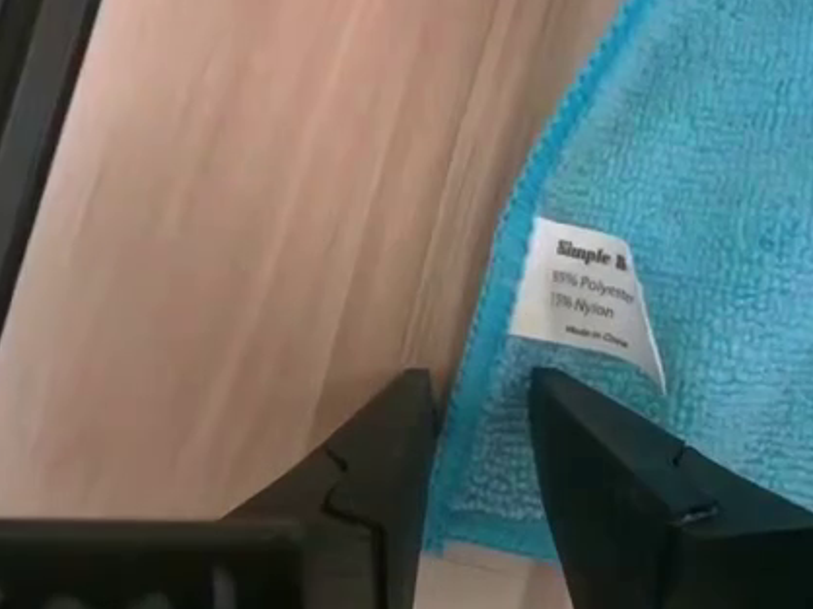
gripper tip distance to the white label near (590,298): 1.0 in.
